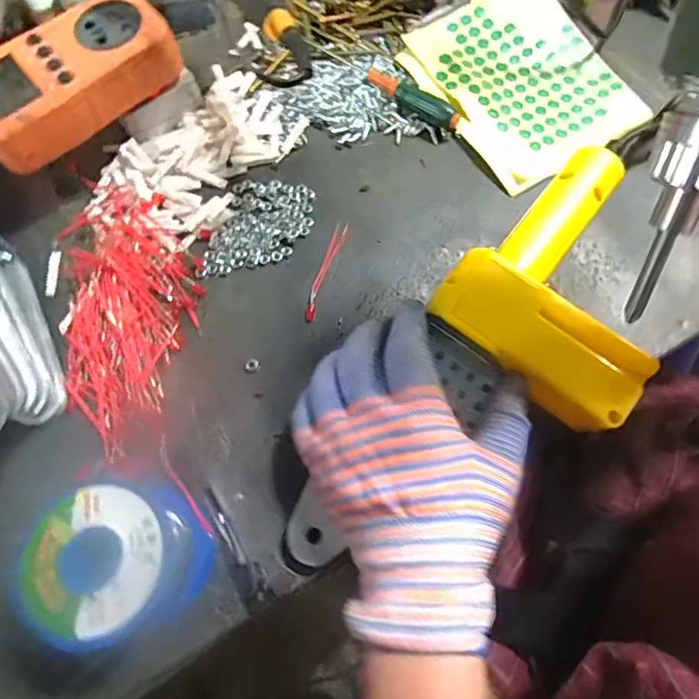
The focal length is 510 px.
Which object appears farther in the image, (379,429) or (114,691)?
(114,691)

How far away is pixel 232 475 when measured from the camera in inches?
11.46

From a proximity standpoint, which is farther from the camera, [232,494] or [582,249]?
[582,249]

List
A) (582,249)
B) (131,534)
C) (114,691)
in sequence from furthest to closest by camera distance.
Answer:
(582,249)
(114,691)
(131,534)

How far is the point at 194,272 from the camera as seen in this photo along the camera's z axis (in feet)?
1.077

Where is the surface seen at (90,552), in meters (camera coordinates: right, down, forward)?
(-0.111, 0.087, 0.225)

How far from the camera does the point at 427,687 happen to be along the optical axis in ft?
0.686

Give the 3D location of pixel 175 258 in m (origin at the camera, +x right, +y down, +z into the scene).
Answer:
(-0.112, -0.059, 0.330)

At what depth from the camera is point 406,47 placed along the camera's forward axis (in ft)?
1.227

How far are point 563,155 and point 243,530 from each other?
321mm

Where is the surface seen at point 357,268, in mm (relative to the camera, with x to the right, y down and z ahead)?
(6, -53, 330)

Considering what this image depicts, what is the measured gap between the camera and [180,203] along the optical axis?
0.346 meters

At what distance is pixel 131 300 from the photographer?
318mm

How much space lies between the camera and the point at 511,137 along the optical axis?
352 millimetres

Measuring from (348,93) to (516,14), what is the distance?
146mm

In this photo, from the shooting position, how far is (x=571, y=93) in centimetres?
36.6

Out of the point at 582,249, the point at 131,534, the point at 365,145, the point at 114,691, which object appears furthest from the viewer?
the point at 365,145

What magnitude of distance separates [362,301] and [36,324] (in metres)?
0.195

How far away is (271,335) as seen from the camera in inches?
12.32

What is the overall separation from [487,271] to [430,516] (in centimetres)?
12.8

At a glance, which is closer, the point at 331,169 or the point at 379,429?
the point at 379,429

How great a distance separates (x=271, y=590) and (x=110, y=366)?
0.159m

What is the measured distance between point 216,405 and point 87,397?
0.076 m
